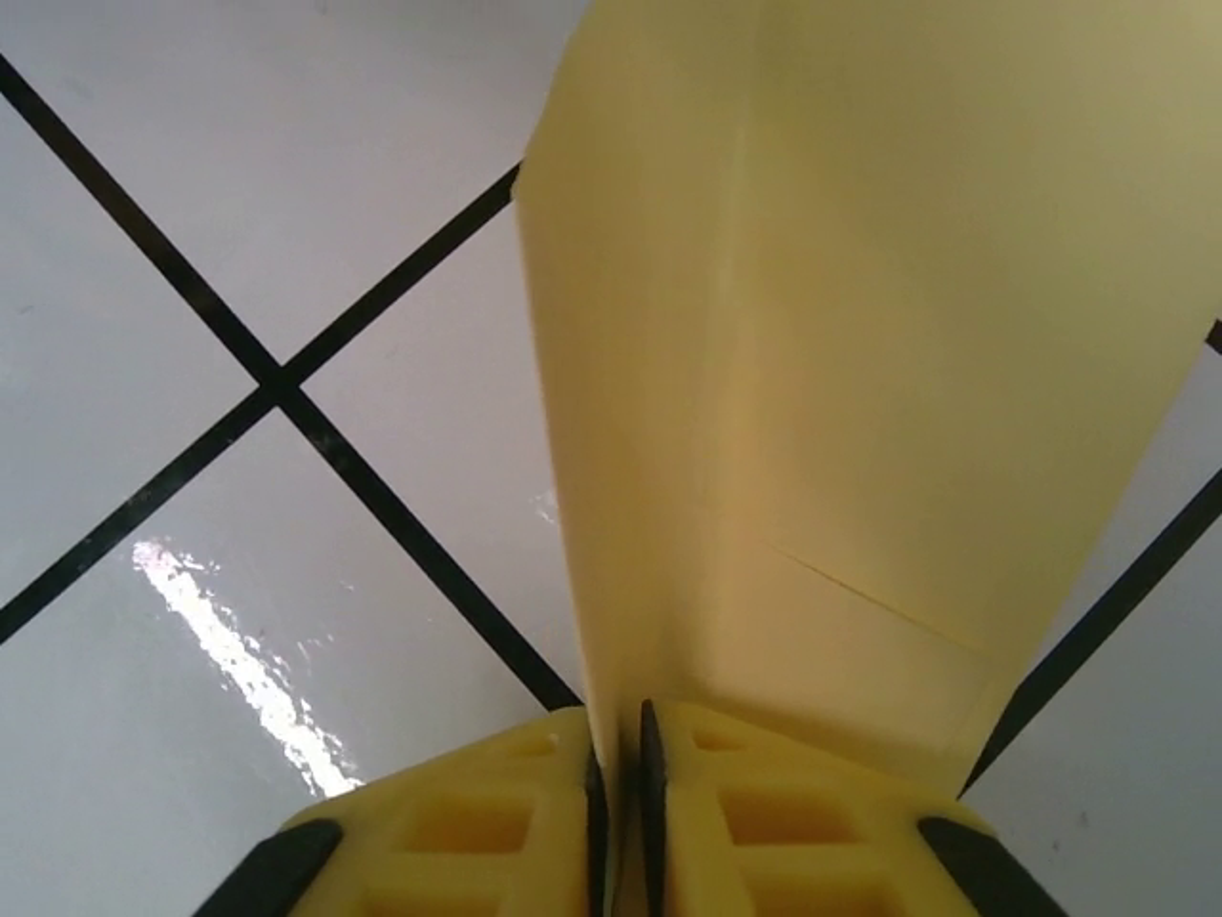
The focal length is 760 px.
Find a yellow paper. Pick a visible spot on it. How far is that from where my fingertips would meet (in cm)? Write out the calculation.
Where the fingertips would meet: pixel (627, 745), depth ≈ 9.3 cm
Yellow paper: pixel (875, 276), depth ≈ 10.0 cm
Forward = object depth − fingertip depth = 10.0 − 9.3 = 0.7 cm
Right of the fingertips ≈ 3.3 cm
Down from the fingertips ≈ -6.0 cm
Total distance = √(forward² + right² + down²) = √(0.7² + 3.3² + (-6.0)²) = 6.9 cm
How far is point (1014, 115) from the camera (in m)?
0.102
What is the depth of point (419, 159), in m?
0.112
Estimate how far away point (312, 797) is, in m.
0.097
